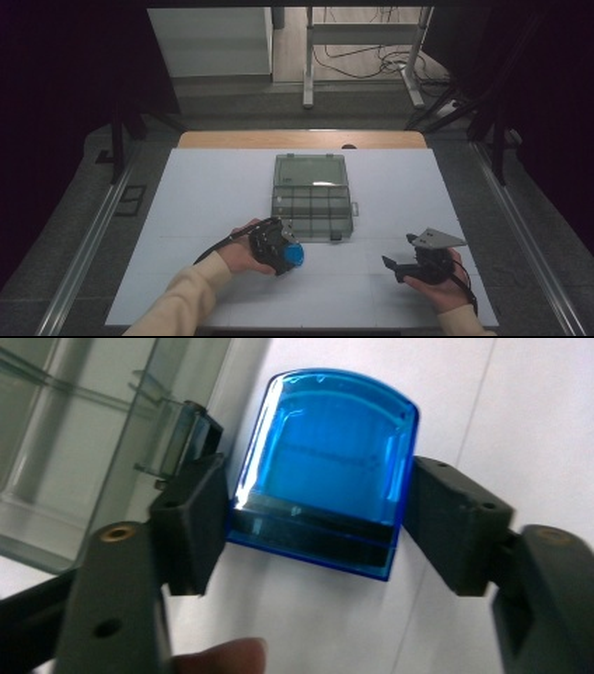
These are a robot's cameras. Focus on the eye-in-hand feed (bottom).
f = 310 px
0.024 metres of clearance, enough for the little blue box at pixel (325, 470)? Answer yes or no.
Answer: no
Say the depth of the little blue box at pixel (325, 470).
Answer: 0.091 metres
